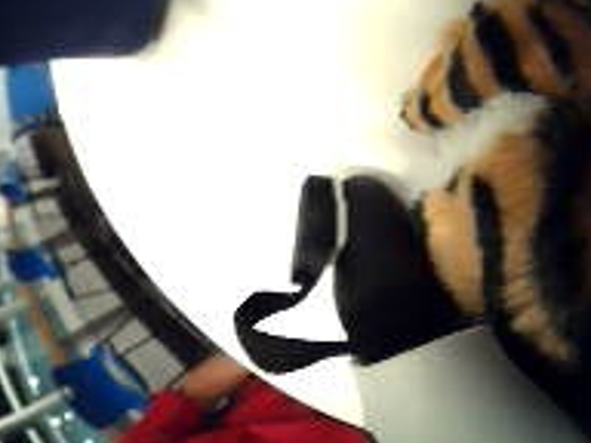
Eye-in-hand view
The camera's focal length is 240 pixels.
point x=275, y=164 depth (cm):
9.3
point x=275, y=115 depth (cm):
8.4
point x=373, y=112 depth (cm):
7.3
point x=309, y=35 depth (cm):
6.6
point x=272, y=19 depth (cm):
6.6
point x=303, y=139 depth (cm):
8.5
